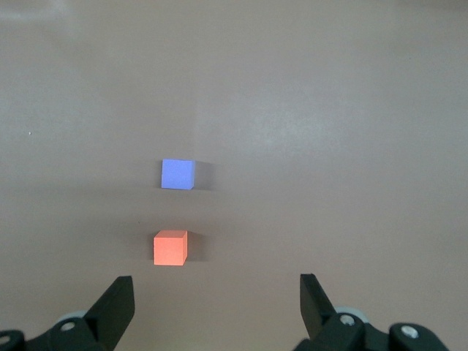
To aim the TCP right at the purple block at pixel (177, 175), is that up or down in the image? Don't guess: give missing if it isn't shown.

up

